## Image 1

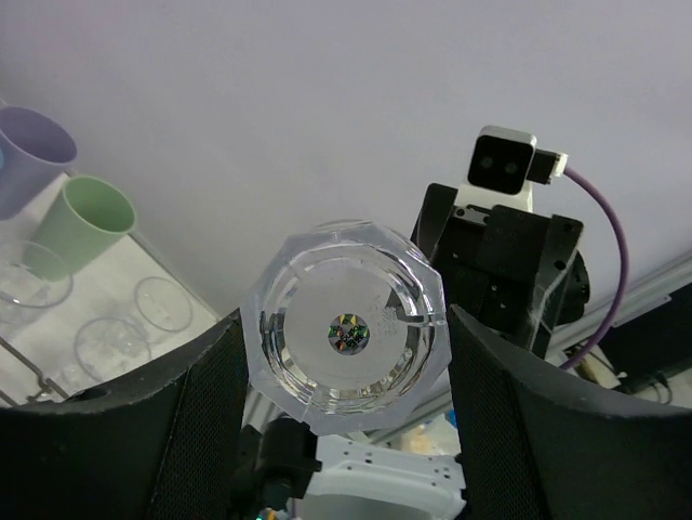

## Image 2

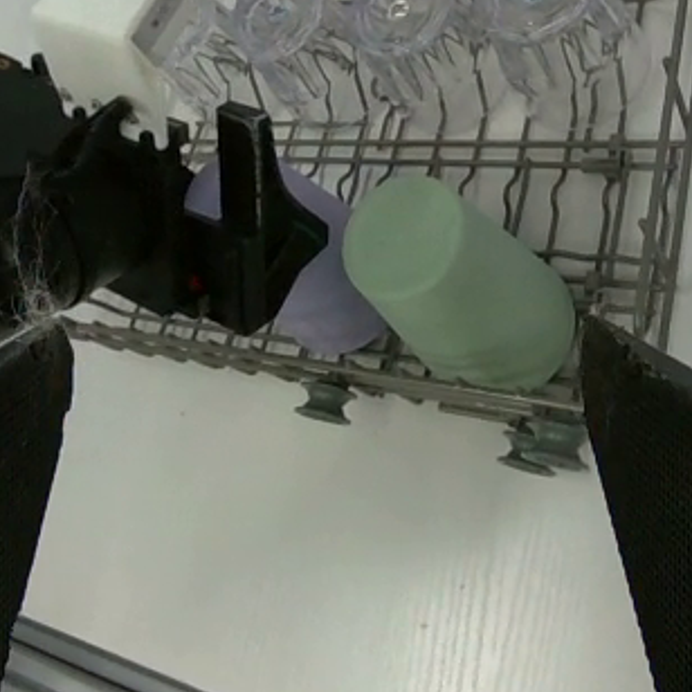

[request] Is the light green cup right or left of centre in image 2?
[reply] Right
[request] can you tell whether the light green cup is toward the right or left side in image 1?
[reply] Left
